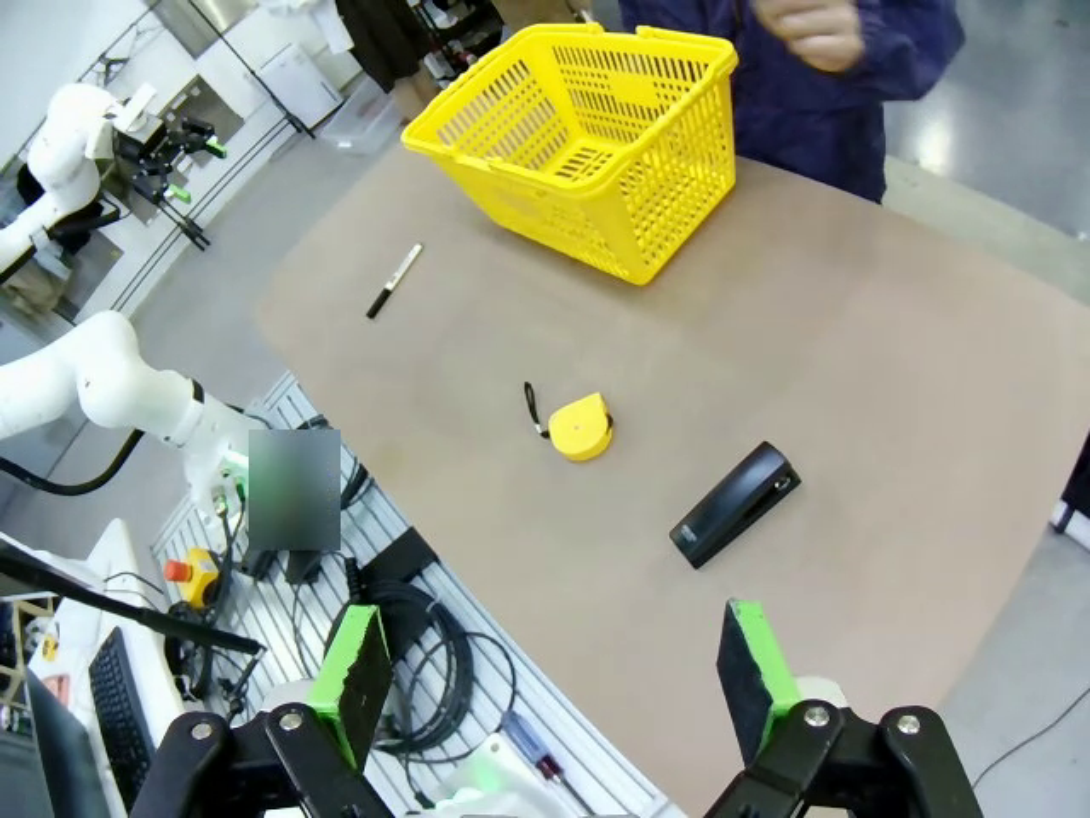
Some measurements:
Q1. Which arrow key, left or right, moves a cursor on this image from the stapler toward the tape measure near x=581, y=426?
A1. Left

Q2. Should a rope on the stapler be pulled leftwards to centre it in the frame?
A2. Yes

